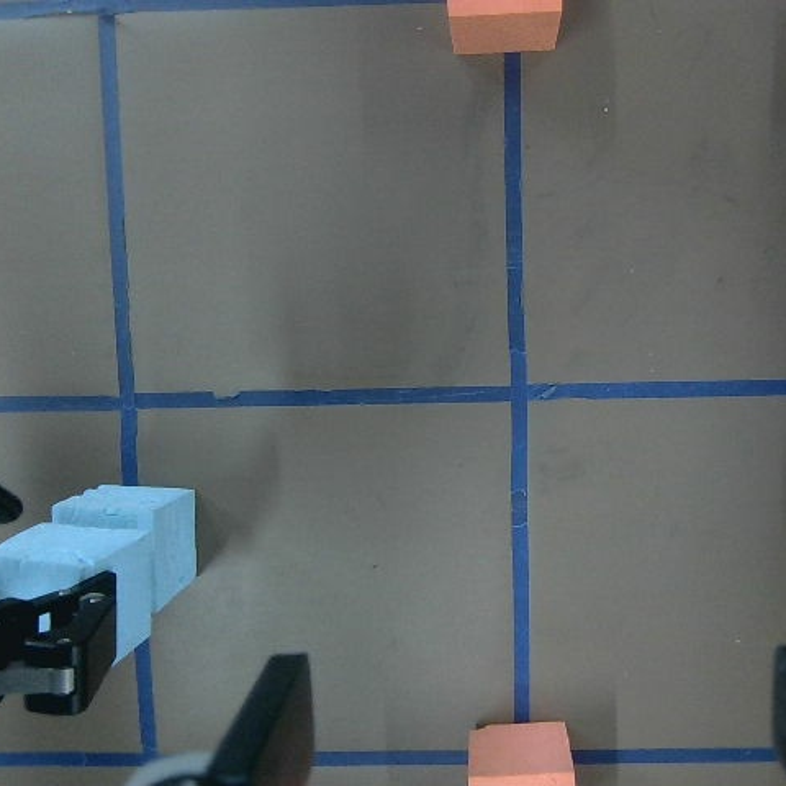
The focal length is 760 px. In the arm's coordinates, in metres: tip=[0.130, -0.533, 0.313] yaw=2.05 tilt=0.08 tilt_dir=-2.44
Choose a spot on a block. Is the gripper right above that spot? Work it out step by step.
Block: pixel (508, 754)
Spot straight below the gripper: (512, 467)
Error right in the picture ≈ -0.007 m
Error up in the picture ≈ -0.170 m
Picture right, in the arm's axes = (cos(yaw), sin(yaw)) = (cos(2.05), sin(2.05)) = (-0.461, 0.887)
Picture up, in the arm's axes = (-sin(yaw), cos(yaw)) = (-0.887, -0.461)
Move = error right · picture right + error up · picture up = -0.007 · (-0.461, 0.887) + (-0.170) · (-0.887, -0.461) = (0.154, 0.072) m
Goal = tip + move = (0.130, -0.533) + (0.154, 0.072) = (0.284, -0.461) m
Distance to move = √(0.154² + 0.072²) = 0.170 m
Lined up (within 0.02 m)? 0.170 ≥ 0.02, so no
